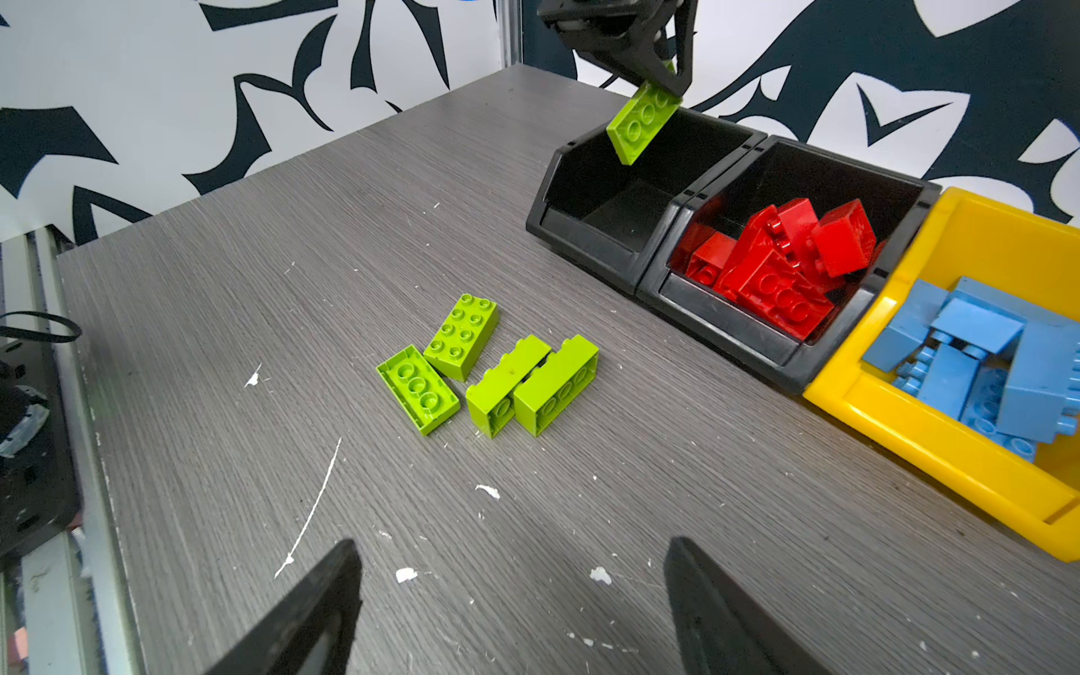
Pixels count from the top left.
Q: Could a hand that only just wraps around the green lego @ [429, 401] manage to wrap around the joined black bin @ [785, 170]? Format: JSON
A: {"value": "no"}
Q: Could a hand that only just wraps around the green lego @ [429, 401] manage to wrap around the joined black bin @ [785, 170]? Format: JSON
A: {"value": "no"}
